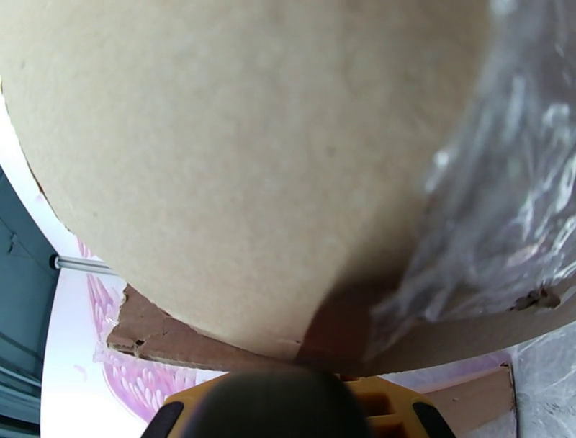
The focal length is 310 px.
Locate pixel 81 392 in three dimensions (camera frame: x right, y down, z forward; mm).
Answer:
(-636, 514, 589)

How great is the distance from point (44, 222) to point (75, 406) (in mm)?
577

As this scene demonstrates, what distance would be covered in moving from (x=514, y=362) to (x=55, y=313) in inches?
45.45

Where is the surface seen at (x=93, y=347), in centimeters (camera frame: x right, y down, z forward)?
(-61.5, 38.8, 68.9)

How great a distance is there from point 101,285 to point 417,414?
1024mm

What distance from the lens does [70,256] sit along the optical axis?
820mm

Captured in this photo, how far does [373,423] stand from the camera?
55 mm

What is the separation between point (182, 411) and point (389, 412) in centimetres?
5.0

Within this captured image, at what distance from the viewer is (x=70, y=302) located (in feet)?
2.499

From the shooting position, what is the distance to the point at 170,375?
0.680 meters

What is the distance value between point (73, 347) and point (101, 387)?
16.9 centimetres

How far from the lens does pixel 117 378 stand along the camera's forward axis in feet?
2.121

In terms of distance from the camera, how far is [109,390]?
24.31 inches

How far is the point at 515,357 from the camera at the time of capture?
0.161 meters

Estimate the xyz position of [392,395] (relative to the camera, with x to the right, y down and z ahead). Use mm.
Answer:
(25, 45, 65)

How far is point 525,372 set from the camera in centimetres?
14.5

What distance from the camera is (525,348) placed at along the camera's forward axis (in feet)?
0.499
